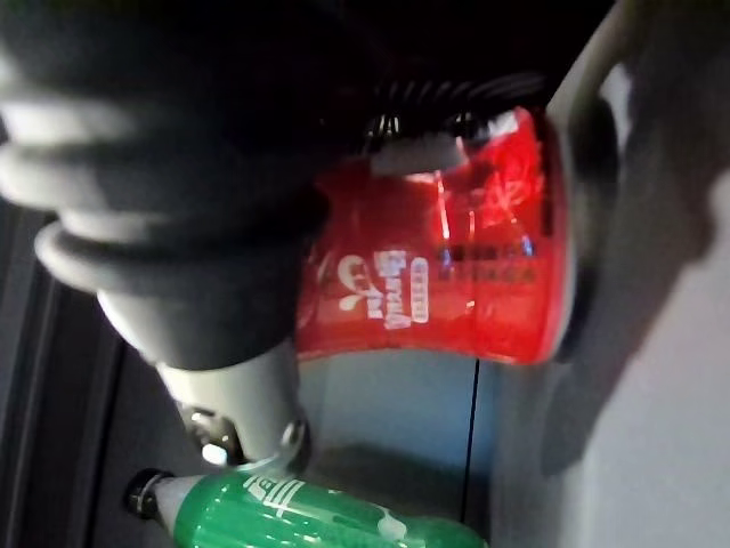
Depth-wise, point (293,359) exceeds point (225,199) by 1.1in.
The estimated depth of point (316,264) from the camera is 3.4in.
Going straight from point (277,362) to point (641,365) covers 2.8in.
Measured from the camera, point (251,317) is 2.5in away.
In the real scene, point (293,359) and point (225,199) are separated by 1.6in, point to point.
